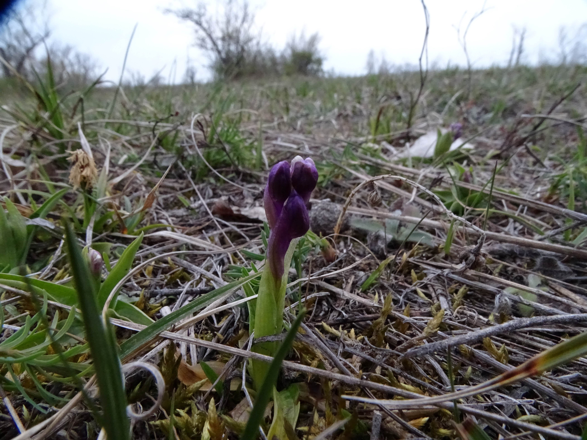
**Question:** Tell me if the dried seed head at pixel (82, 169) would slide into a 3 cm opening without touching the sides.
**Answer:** Yes.

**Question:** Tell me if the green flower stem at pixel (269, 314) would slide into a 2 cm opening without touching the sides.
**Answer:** Yes.

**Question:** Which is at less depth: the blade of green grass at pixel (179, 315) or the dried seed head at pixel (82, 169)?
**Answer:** The blade of green grass.

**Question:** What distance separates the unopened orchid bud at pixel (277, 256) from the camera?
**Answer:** Around 13.5 cm.

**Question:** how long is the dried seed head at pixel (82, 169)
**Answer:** Around 2.4 cm.

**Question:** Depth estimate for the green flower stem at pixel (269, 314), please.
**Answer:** Around 13.8 cm.

